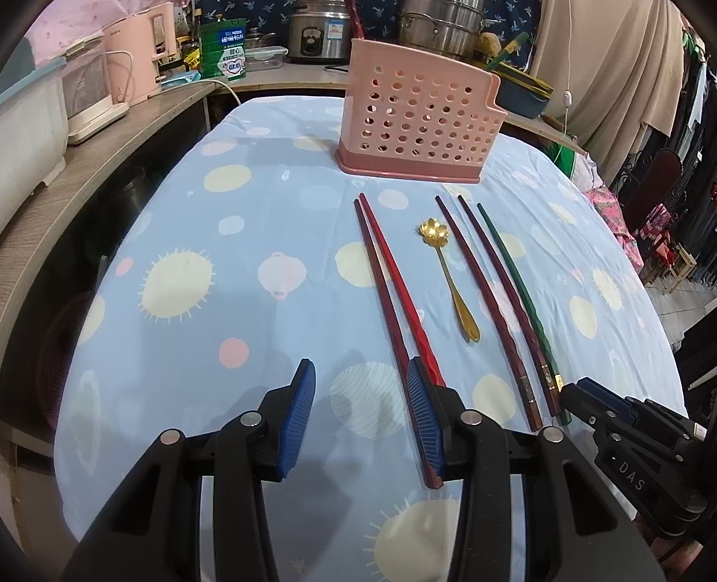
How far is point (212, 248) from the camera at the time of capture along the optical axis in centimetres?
20.2

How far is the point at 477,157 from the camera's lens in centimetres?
29.7

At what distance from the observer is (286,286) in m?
0.19

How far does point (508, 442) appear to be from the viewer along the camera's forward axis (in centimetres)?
6.9

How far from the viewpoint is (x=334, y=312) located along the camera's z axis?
184 mm

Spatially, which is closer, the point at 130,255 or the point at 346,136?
the point at 130,255

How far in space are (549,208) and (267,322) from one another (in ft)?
1.28

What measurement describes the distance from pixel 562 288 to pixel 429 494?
23.1 cm

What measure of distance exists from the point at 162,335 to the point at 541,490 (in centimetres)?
20.9

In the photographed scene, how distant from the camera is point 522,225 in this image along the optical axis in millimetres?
282

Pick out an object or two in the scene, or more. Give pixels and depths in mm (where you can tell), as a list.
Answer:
- green tin [223,50]
- pink kettle [144,70]
- green chopstick [527,304]: 210 mm
- rice cooker [318,31]
- pink perforated utensil basket [418,126]: 249 mm
- gold flower-bowl spoon [463,316]: 192 mm

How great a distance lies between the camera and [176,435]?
0.06 meters

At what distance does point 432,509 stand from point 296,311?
148 mm

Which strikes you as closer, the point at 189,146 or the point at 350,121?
the point at 350,121

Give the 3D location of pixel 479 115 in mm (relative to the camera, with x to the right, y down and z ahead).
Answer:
(132, -192, 245)

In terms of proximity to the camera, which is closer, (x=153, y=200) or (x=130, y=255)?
(x=130, y=255)

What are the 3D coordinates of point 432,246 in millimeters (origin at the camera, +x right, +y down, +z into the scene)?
(64, -38, 236)

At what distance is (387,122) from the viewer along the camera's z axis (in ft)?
0.81
